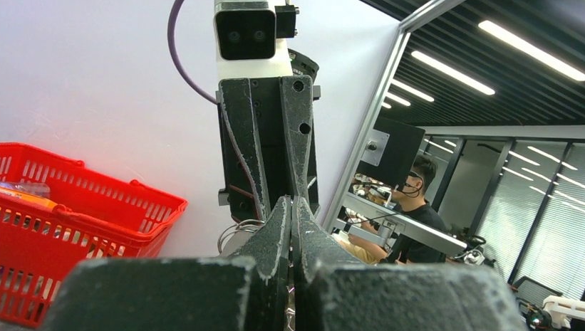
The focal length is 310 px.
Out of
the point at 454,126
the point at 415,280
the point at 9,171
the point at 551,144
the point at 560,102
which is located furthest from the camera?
the point at 454,126

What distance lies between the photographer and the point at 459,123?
5.19 m

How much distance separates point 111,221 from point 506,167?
17.341ft

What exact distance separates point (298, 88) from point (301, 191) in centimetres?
7.9

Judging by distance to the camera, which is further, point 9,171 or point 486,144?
point 486,144

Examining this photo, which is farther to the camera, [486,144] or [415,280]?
[486,144]

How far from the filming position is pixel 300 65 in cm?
29.7

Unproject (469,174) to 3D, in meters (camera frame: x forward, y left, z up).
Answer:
(4.934, -2.882, -0.152)

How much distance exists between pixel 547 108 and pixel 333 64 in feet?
13.51

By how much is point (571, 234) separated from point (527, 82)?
190.6 cm

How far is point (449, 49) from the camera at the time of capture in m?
3.25

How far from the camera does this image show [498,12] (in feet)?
7.95

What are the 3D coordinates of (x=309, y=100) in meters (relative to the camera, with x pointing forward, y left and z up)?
(0.219, -0.012, 0.046)

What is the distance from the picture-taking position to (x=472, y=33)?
2.86 m

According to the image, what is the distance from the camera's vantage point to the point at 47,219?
512 millimetres

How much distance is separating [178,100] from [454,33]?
306.6cm

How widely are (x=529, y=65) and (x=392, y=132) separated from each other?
2.96 metres

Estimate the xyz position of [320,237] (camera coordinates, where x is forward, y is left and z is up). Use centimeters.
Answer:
(9.5, -0.9, -2.2)

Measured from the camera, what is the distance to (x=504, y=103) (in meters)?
3.96

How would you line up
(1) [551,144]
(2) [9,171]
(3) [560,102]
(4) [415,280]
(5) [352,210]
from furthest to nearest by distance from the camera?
(1) [551,144], (3) [560,102], (5) [352,210], (2) [9,171], (4) [415,280]

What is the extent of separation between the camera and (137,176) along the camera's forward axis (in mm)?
822

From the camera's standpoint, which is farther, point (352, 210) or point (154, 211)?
point (352, 210)

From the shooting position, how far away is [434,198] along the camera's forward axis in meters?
5.23
